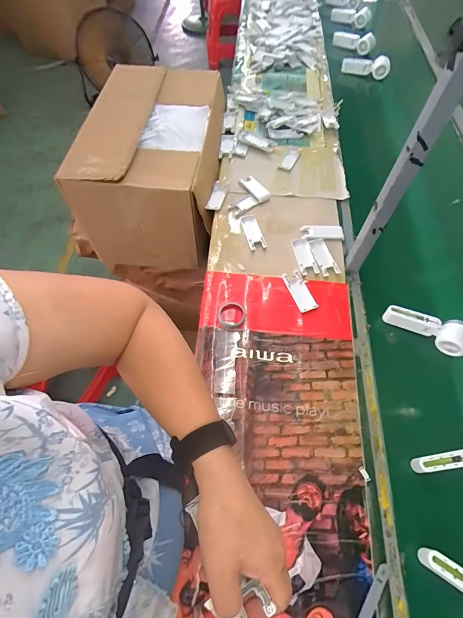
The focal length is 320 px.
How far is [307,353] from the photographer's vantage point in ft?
2.147

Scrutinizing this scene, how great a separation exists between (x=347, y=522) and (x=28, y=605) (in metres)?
0.488

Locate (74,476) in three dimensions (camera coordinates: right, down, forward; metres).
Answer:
(-0.100, 0.106, 0.205)

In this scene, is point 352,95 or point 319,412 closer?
point 319,412

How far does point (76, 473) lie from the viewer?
0.206m

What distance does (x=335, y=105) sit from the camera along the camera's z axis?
109.0cm

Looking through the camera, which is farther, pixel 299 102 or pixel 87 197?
pixel 299 102

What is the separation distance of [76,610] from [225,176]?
893 mm

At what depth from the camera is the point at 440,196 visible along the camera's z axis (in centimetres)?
89.4

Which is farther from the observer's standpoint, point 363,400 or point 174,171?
point 174,171

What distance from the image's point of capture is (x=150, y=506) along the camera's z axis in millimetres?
367

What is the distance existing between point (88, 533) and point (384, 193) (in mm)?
626

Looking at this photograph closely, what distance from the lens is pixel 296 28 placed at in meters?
1.304

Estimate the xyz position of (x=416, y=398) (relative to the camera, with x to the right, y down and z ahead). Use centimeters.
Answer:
(41.4, 20.1, 72.2)

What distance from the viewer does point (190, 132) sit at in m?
0.910

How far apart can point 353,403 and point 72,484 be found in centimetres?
52.6

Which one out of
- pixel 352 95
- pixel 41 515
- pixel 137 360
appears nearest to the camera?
pixel 41 515

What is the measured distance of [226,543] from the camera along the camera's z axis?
0.805 feet

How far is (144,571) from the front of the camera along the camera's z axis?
34.1 cm

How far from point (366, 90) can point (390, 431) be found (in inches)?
48.63

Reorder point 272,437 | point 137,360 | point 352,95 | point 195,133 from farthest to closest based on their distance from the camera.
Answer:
point 352,95 → point 195,133 → point 272,437 → point 137,360

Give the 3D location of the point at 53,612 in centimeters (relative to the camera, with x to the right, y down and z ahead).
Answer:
(-10.0, 16.9, 18.0)

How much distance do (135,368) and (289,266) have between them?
50.7 cm
